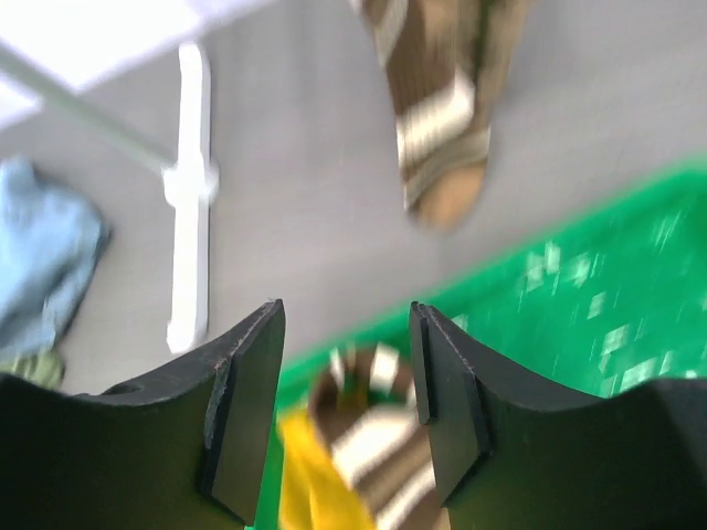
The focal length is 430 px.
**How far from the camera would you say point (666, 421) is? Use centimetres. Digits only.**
3.5

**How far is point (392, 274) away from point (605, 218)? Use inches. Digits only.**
6.6

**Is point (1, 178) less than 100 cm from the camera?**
yes

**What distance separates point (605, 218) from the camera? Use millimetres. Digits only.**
270

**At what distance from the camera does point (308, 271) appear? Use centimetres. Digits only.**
41.0

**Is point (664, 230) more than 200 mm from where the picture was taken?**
yes

